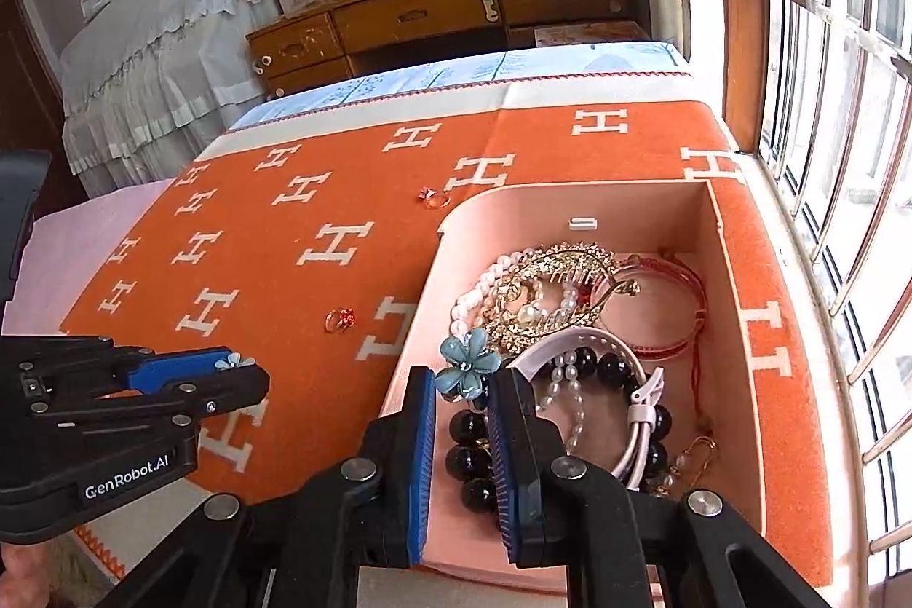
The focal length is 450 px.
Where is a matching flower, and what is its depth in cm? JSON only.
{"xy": [466, 361], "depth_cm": 12.3}
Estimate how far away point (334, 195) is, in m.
0.36
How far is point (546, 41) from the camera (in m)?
0.84
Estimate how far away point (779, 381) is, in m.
0.16
